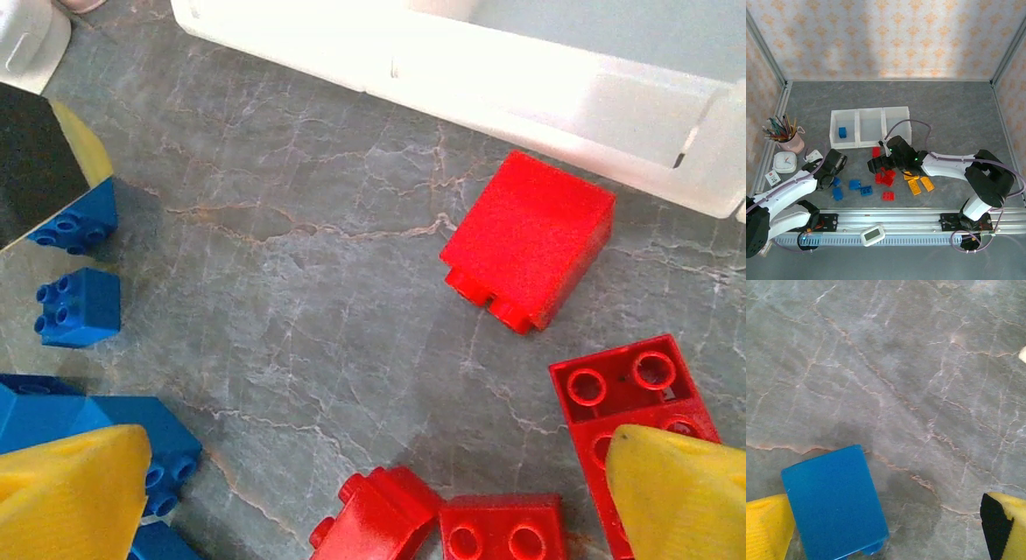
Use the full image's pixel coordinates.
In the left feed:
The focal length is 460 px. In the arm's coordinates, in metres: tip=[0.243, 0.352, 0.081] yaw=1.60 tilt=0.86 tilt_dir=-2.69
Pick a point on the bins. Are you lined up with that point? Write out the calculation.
Bins: pixel (466, 58)
Where the gripper would land if lowered straight down: (463, 436)
Offset right in the picture ≈ 0.020 m
Offset up in the picture ≈ 0.106 m
Picture right, in the arm's axes = (cos(yaw), sin(yaw)) = (cos(1.60), sin(1.60)) = (-0.029, 1.000)
Picture up, in the arm's axes = (-sin(yaw), cos(yaw)) = (-1.000, -0.029)
Move = offset right × picture right + offset up × picture up = 0.020 × (-0.029, 1.000) + 0.106 × (-1.000, -0.029) = (-0.107, 0.017) m
Goal = tip + move = (0.243, 0.352) + (-0.107, 0.017) = (0.136, 0.369) m
Distance to move = √((-0.107)² + 0.017²) = 0.108 m
Lined up (within 0.02 m)? 0.108 ≥ 0.02, so no
